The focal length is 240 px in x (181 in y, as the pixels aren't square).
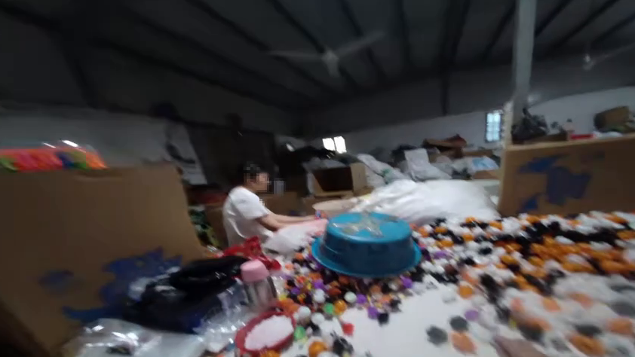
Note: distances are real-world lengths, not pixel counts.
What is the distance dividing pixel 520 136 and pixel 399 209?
5.876 ft

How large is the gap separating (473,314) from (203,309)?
0.693 meters

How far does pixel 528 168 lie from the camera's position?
102.4 cm

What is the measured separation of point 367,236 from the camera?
69.9 cm

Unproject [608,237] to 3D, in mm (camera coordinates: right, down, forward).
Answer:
(891, 231, 603)

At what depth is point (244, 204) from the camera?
145.8cm

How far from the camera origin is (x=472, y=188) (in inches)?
45.25

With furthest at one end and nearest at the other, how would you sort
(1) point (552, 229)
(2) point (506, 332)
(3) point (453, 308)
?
1. (1) point (552, 229)
2. (3) point (453, 308)
3. (2) point (506, 332)

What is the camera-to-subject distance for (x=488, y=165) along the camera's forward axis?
3.113 metres

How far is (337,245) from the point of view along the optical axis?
70.5 centimetres

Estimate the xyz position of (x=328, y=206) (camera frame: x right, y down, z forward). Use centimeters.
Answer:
(9.0, 28.4, 177.8)

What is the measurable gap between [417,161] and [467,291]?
134.18 inches

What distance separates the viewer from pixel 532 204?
106.2 centimetres

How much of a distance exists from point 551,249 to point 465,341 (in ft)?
1.723

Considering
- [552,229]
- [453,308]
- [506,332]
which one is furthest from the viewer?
[552,229]

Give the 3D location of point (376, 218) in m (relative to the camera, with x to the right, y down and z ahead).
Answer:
(0.208, 0.189, 0.804)

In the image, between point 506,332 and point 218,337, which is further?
point 218,337

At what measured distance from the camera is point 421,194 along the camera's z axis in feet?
3.947

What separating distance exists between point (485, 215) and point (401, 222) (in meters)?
0.402

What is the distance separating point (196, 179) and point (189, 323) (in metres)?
5.326

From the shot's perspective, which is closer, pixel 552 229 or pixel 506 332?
pixel 506 332

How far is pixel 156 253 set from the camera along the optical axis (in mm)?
766
